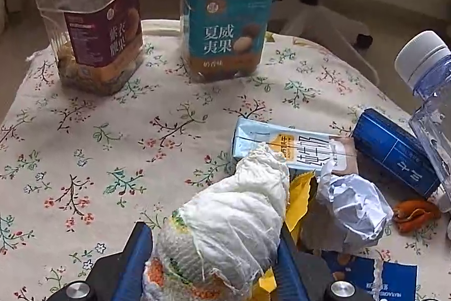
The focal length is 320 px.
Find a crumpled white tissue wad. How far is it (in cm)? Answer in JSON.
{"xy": [217, 249], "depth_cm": 9.4}
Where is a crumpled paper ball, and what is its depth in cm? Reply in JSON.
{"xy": [355, 208], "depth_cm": 18.7}
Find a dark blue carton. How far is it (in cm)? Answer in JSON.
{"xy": [396, 151], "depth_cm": 27.1}
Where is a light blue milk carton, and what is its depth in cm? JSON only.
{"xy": [289, 146], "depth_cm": 28.4}
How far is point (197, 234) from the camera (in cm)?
9.7
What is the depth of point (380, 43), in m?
1.045
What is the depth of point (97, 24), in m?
0.283
